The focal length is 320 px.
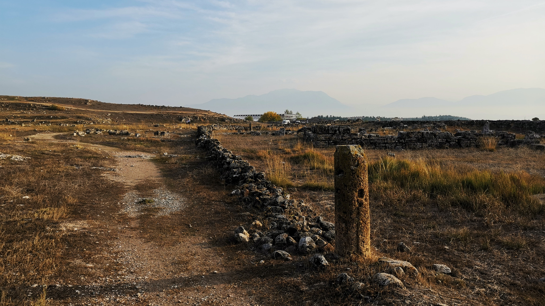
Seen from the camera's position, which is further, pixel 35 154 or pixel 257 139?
pixel 257 139

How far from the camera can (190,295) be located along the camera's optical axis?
3.83m

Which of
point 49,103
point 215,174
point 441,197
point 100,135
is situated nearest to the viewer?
point 441,197

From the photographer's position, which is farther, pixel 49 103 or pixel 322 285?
pixel 49 103

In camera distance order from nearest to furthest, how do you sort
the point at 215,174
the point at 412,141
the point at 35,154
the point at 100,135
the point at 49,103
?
the point at 215,174, the point at 35,154, the point at 412,141, the point at 100,135, the point at 49,103

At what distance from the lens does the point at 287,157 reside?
1462cm

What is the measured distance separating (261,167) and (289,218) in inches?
245

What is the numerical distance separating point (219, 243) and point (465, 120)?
4169 centimetres

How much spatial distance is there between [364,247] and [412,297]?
96 cm

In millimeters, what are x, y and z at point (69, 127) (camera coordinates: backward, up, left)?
(-31750, 2540, 20256)

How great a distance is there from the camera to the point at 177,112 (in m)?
77.7

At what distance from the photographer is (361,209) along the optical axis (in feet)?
13.6

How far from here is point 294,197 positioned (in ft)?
26.5

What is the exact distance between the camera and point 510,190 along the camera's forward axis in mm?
6992

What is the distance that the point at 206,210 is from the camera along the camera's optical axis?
7.34m

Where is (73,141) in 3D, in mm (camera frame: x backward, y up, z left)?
(-21016, 783, 13161)

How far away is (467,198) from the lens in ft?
22.6

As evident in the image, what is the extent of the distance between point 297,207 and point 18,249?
4.78m

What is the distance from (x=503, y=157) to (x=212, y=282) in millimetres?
14812

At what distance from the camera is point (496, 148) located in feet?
57.8

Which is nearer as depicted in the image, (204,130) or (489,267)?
(489,267)

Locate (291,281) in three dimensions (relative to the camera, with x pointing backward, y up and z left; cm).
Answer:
(-402, -163, -24)

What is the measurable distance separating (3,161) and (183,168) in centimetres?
609
